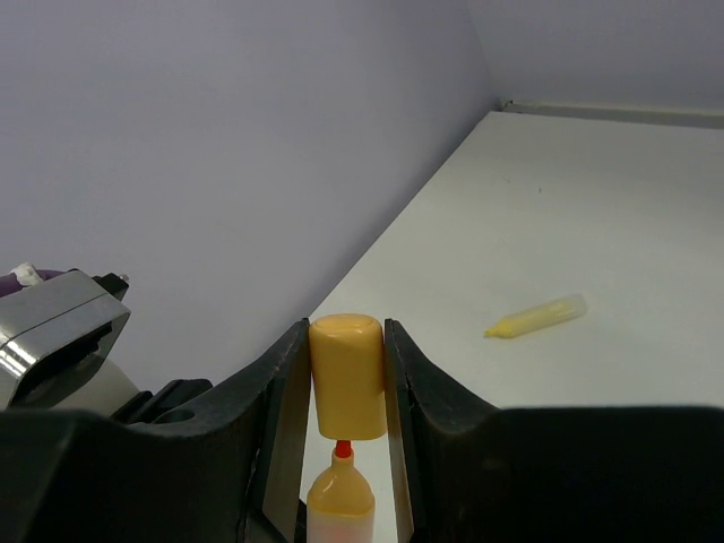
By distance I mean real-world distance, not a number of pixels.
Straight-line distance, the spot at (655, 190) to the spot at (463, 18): 377 mm.
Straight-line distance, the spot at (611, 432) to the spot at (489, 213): 591 mm.
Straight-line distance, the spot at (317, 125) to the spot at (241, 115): 102 mm.
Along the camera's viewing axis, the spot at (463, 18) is 659 mm out.
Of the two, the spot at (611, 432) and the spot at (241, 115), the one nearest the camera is the spot at (611, 432).
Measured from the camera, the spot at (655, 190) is 490 mm away.
